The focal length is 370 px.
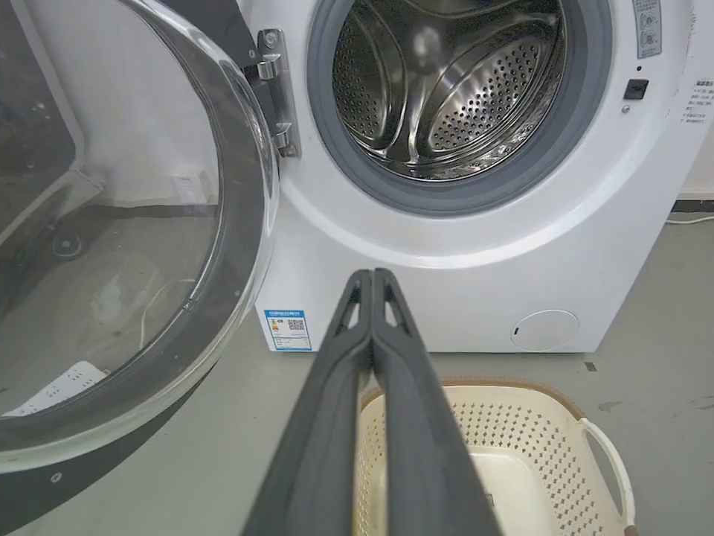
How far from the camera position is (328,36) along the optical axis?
38.0 centimetres

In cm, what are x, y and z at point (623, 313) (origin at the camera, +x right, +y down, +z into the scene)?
(57.3, 9.8, 74.0)

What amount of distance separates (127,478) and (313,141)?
0.58 m

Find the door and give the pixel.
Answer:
(72,246)

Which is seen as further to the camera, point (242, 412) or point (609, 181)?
point (242, 412)

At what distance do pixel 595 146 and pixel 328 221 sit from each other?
1.179ft

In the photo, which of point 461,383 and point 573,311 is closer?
point 461,383

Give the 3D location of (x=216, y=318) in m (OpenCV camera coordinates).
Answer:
(-0.116, 0.041, 0.308)

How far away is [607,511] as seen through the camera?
1.194 feet

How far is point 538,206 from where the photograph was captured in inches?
18.89

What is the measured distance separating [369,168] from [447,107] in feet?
1.28

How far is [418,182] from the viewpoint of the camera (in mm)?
504

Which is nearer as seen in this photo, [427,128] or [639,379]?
[639,379]

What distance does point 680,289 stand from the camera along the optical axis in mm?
778

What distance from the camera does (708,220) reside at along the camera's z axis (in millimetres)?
968

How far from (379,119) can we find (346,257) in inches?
15.76

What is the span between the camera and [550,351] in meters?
0.65

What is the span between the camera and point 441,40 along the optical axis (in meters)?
0.68
